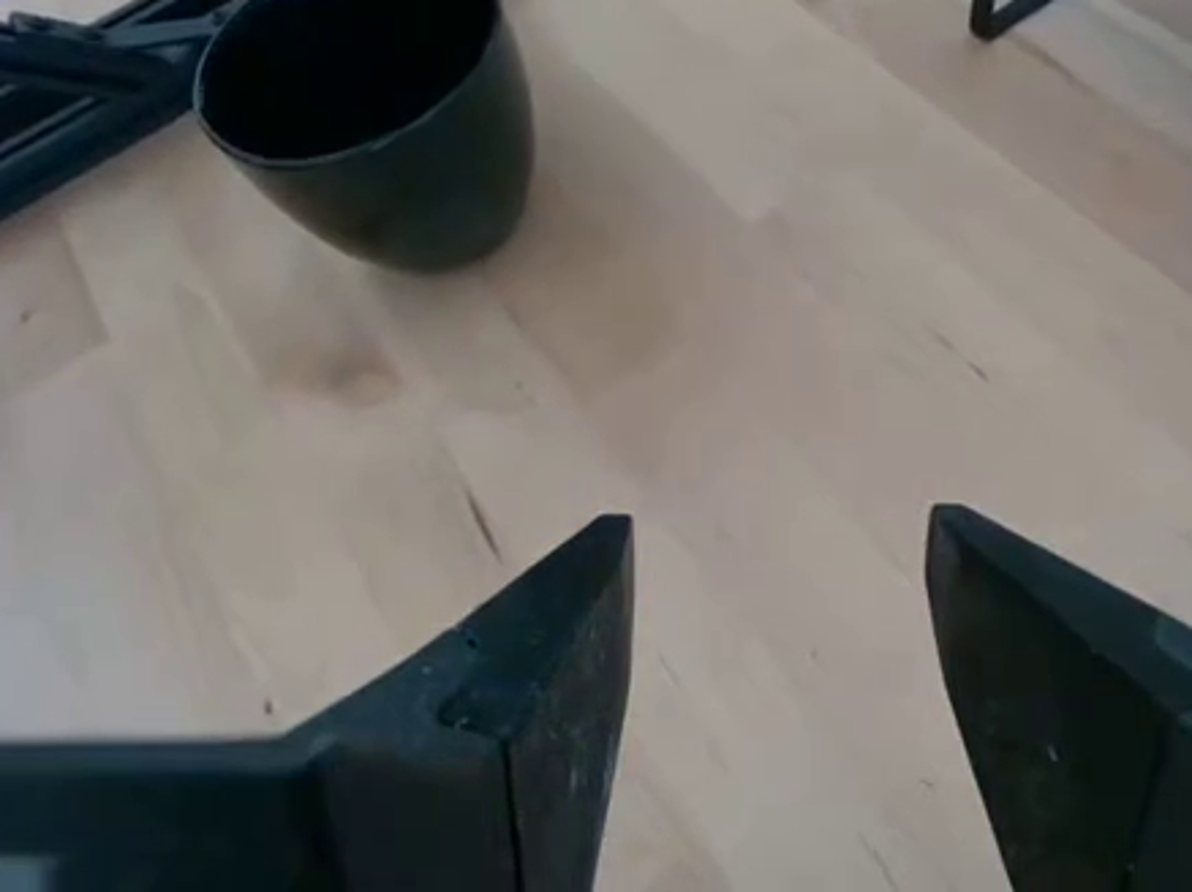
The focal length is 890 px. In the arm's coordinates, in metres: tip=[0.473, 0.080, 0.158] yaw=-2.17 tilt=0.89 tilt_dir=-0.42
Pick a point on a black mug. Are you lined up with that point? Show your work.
Black mug: at (368, 110)
Spot straight below the gripper: (864, 745)
Error right in the picture: about -0.172 m
Error up in the picture: about 0.237 m
Picture right, in the arm's axes = (cos(yaw), sin(yaw)) = (cos(-2.17), sin(-2.17)) = (-0.564, -0.826)
Picture up, in the arm's axes = (-sin(yaw), cos(yaw)) = (0.826, -0.564)
Move = error right * picture right + error up * picture up = -0.172 * (-0.564, -0.826) + 0.237 * (0.826, -0.564) = (0.293, 0.008) m
Target = tip + move = (0.473, 0.080) + (0.293, 0.008) = (0.766, 0.088) m
Distance to move = sqrt(0.293^2 + 0.008^2) = 0.293 m
Lined up (within 0.02 m)? 0.293 >= 0.02, so no
